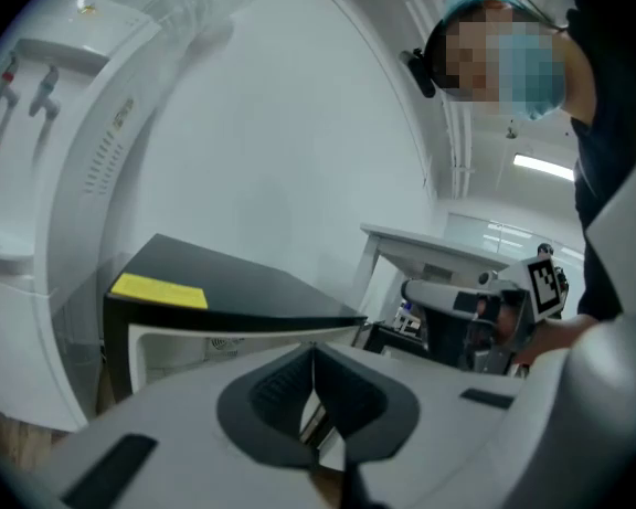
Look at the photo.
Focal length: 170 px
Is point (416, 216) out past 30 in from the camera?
Yes.

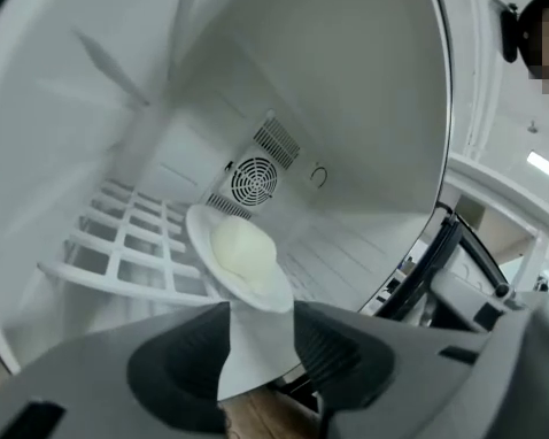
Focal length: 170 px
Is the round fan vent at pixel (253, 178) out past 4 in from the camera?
Yes.

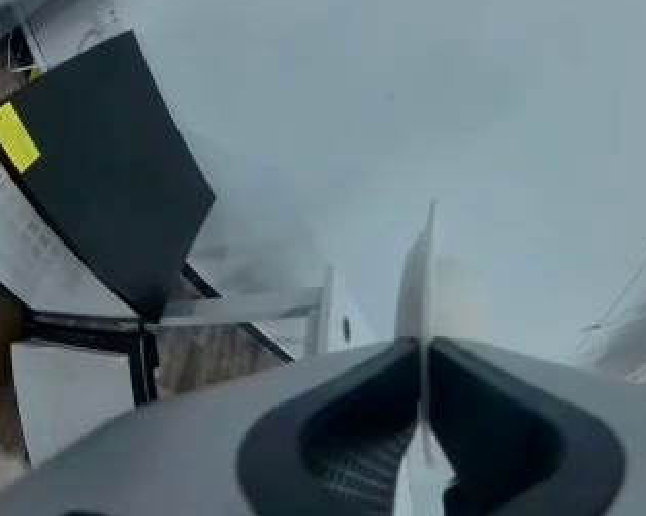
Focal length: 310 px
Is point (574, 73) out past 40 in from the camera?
No.

